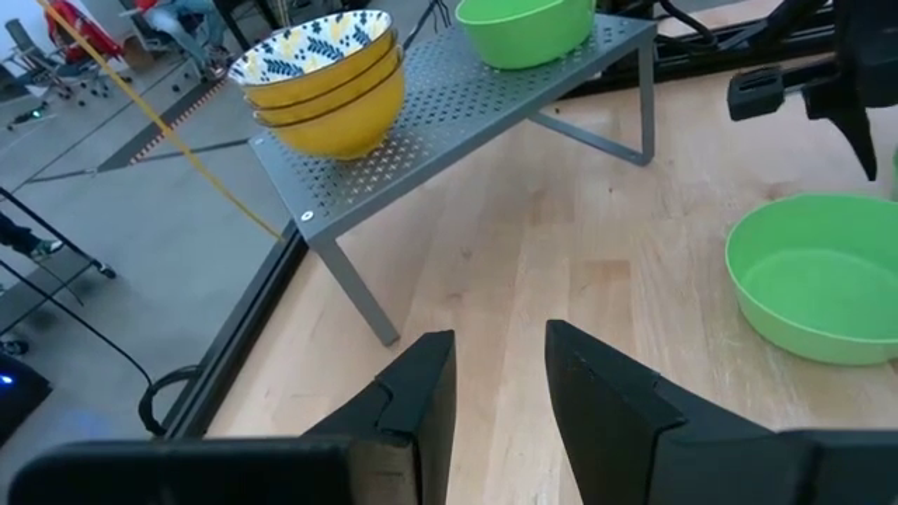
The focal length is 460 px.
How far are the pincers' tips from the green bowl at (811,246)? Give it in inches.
12.6 inches.
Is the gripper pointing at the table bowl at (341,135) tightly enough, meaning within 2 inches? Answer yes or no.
No.
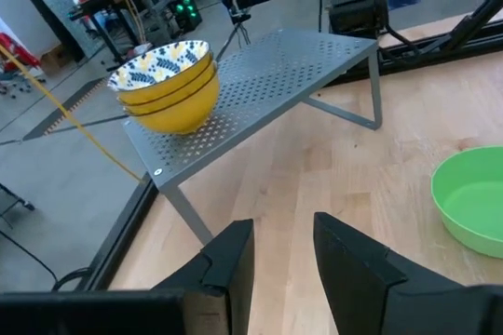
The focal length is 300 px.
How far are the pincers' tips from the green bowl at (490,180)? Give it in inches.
12.6 inches.
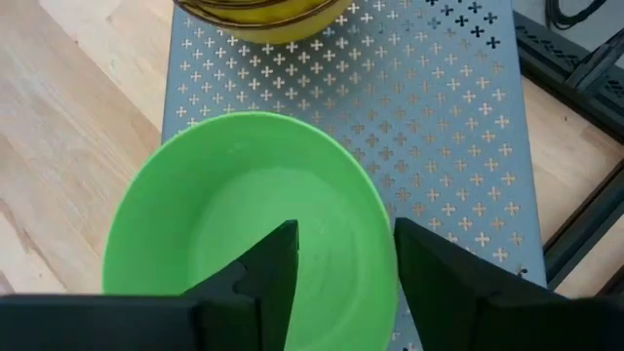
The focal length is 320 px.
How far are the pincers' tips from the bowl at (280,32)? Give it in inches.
4.3 inches.
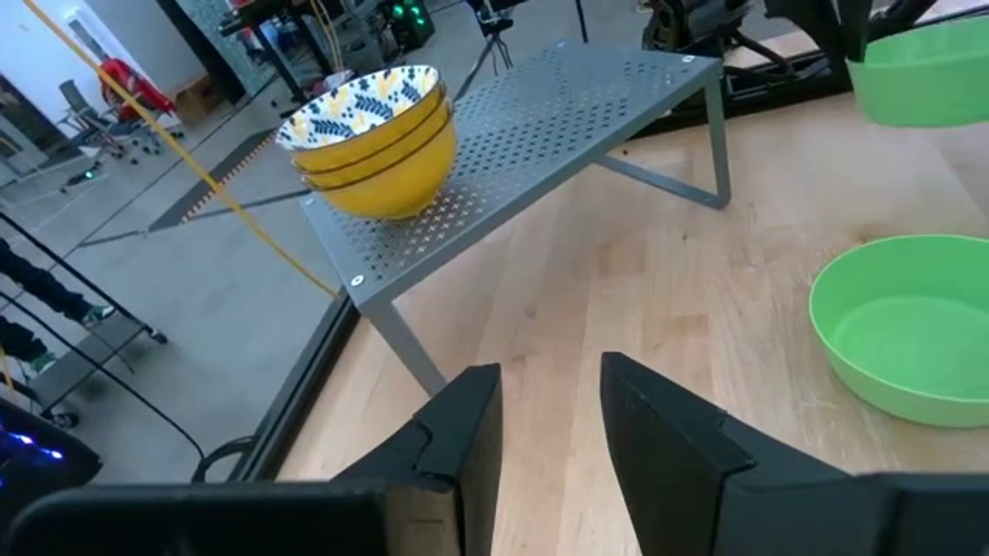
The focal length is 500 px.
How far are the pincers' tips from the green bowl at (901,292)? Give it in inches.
12.6 inches.
